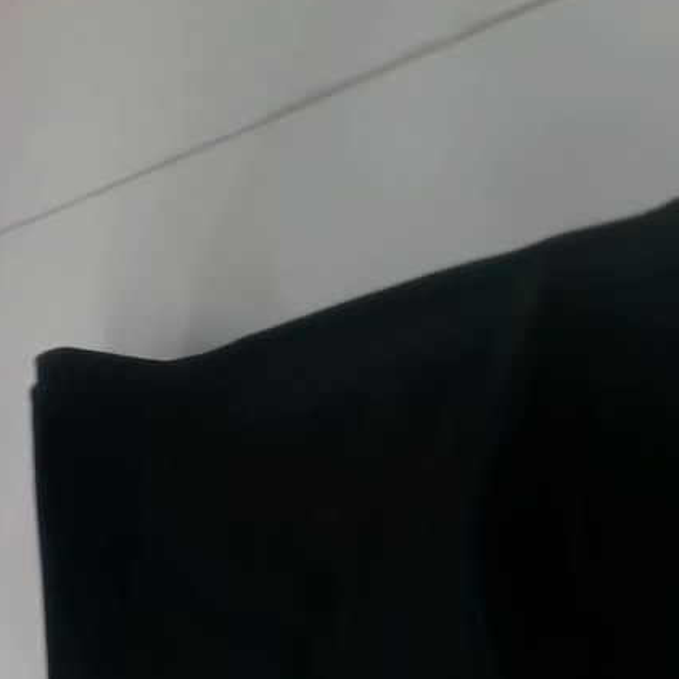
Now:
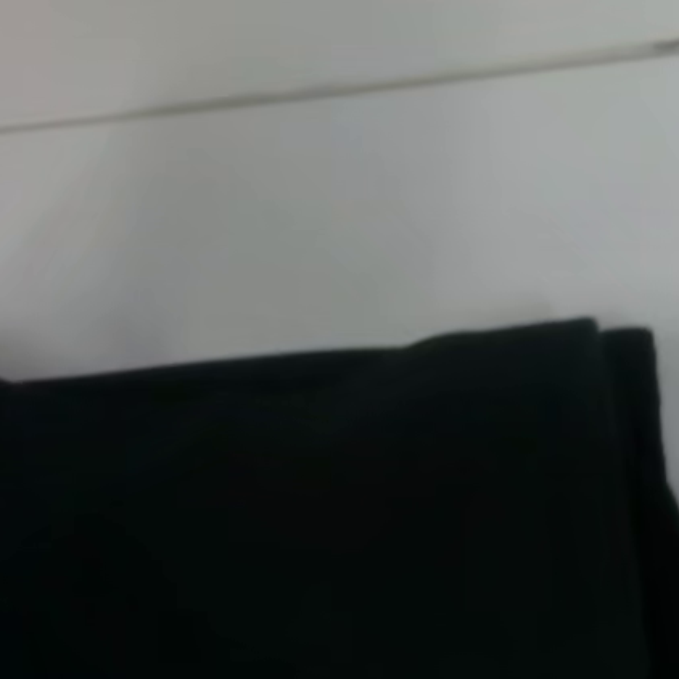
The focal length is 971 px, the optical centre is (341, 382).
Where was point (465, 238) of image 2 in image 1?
[625, 115]
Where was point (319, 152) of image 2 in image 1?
[486, 70]
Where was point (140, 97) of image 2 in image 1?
[335, 64]
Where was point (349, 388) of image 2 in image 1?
[540, 276]
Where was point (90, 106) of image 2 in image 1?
[298, 85]
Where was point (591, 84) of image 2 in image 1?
out of view
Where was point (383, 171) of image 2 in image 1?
[544, 72]
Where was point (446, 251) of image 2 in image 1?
[609, 132]
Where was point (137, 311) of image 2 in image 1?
[361, 250]
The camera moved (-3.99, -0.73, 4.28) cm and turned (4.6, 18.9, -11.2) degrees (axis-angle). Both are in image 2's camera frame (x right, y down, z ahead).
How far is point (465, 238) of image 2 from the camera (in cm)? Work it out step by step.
In image 1: (625, 115)
Lens distortion: small
With the camera's turn undone = (625, 115) rotated by (-4.6, -18.9, 11.2) degrees = (333, 233)
Parallax in x = 333 − 465 = -132 px
Pixels from centre = 333 − 341 = -8 px
Depth = (focal length × move right − pixels from centre × move ahead) ÷ parallax = (971 × (-3.99) − (-8) × 4.28) ÷ (-132) = (-3874.29 − (-34.24)) ÷ (-132) = -3840.05 ÷ (-132) = 29.1 cm
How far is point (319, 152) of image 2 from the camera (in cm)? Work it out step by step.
In image 1: (486, 70)
Lens distortion: small
With the camera's turn undone = (486, 70) rotated by (-4.6, -18.9, 11.2) degrees = (214, 157)
Parallax in x = 214 − 319 = -105 px
Pixels from centre = 214 − 341 = -127 px
Depth = (focal length × move right − pixels from centre × move ahead) ÷ parallax = (971 × (-3.99) − (-127) × 4.28) ÷ (-105) = (-3874.29 − (-543.56)) ÷ (-105) = -3330.73 ÷ (-105) = 31.7 cm
